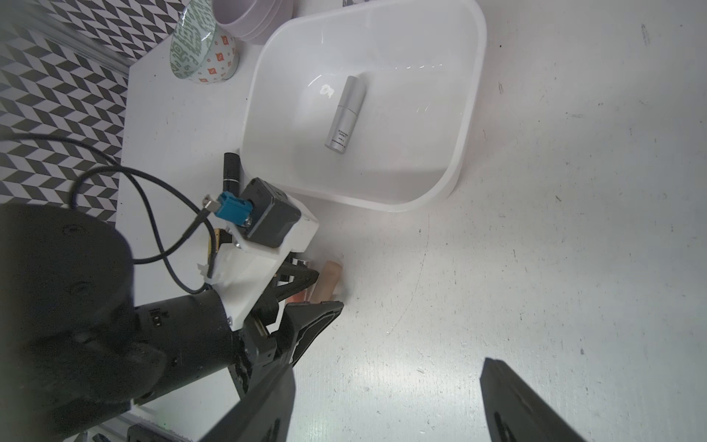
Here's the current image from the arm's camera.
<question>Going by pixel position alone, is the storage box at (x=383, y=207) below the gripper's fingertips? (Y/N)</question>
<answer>N</answer>
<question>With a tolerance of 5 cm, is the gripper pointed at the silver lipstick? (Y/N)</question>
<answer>N</answer>
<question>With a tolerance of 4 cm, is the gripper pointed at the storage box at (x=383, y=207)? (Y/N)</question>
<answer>Y</answer>
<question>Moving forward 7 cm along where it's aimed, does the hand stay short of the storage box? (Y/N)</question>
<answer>Y</answer>
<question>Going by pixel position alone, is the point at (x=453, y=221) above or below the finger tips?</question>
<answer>above</answer>
